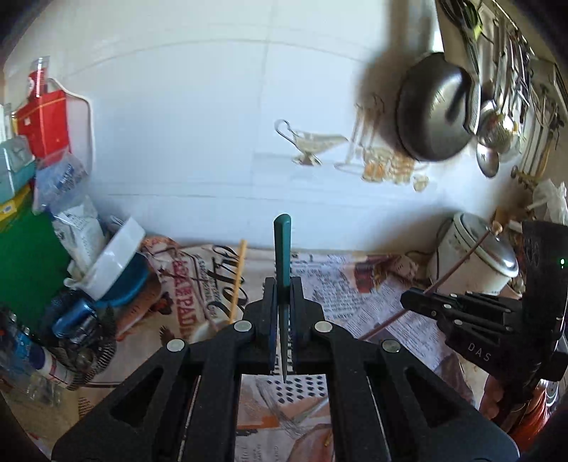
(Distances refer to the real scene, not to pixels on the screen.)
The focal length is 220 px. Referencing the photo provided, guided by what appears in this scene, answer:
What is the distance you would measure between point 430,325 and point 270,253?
17.18 inches

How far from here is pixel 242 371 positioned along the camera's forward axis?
0.219 feet

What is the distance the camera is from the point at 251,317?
0.09 m

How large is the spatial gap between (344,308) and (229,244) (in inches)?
11.52

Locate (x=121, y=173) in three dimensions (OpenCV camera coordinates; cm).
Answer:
(-33.0, -11.3, 34.3)

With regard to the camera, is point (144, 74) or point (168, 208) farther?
point (168, 208)

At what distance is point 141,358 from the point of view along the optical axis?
27.5 cm

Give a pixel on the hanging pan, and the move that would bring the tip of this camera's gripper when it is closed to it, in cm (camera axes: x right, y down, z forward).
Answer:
(431, 110), offset (24.2, -22.9, 12.8)

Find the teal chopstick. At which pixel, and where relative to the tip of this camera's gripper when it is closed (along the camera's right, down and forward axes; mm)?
(282, 249), offset (-1, -25, -23)

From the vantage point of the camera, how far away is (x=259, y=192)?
415mm

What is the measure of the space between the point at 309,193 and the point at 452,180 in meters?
0.39

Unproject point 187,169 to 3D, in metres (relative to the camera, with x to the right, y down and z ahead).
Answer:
(-0.179, -0.110, 0.367)

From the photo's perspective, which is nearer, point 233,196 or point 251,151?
point 251,151

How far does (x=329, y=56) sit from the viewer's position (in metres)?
0.27

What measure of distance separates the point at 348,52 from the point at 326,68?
0.168 ft

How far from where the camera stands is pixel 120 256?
0.28m

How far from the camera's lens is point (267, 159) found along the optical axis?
0.38 m

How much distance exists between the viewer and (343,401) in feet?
0.14

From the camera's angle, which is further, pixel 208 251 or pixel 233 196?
pixel 208 251
